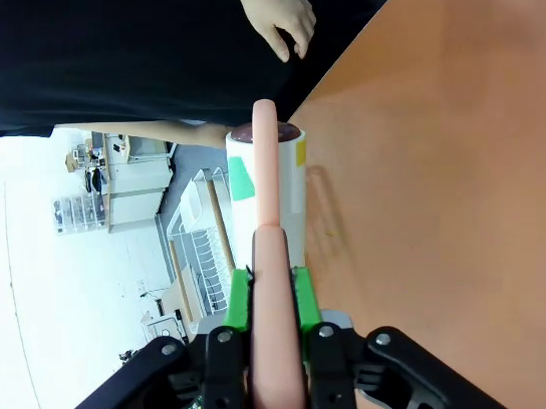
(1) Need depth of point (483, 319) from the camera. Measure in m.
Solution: 0.358 m
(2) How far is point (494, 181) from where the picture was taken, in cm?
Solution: 33.5 cm
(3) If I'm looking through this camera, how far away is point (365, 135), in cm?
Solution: 49.8 cm
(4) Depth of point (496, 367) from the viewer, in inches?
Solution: 13.4 in
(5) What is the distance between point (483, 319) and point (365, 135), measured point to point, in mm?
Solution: 292 mm
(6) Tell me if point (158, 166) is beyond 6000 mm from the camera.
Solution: Nope
